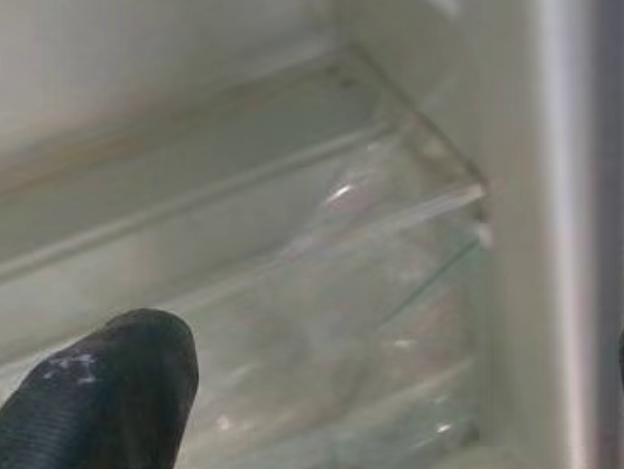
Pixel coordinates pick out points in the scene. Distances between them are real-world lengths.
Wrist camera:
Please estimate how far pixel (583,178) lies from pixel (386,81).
~23.6 cm
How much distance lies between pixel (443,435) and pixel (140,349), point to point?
~43.4 cm
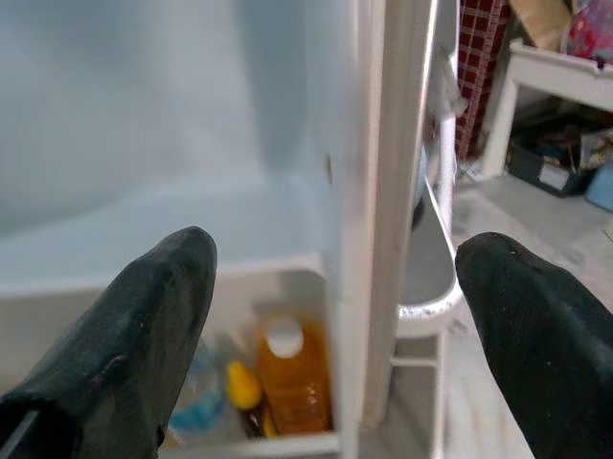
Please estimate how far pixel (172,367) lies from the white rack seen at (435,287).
~40.5 cm
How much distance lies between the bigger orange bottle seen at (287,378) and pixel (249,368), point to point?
~4.1 cm
